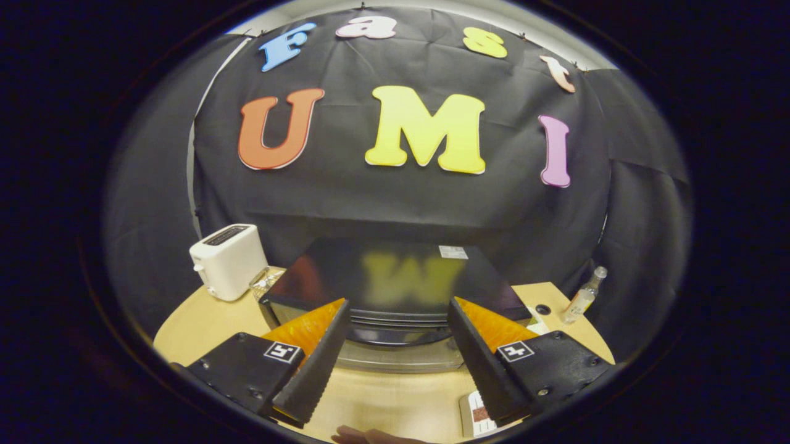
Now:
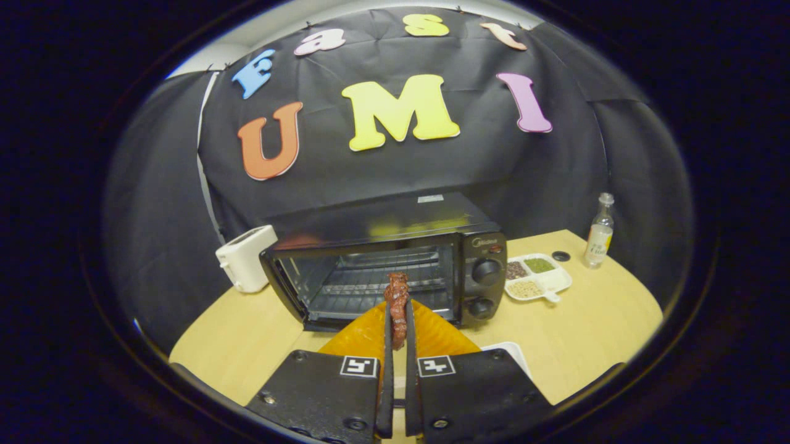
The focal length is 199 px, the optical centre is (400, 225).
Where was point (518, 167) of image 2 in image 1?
[526, 216]
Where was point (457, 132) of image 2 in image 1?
[481, 169]
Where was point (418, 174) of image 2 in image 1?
[429, 206]
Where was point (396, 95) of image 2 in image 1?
[432, 111]
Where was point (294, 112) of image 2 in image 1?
[312, 100]
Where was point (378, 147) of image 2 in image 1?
[396, 166]
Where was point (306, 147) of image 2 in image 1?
[314, 144]
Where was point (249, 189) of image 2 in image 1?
[237, 175]
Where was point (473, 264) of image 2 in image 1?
hidden
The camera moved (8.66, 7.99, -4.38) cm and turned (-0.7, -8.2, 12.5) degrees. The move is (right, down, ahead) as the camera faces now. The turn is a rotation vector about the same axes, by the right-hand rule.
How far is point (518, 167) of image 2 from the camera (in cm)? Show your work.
In image 1: (526, 216)
Lens distortion: too large to triangulate
Depth by eye ≈ 53.6 cm
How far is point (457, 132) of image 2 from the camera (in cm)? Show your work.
In image 1: (481, 169)
Lens distortion: too large to triangulate
Depth by eye ≈ 52.4 cm
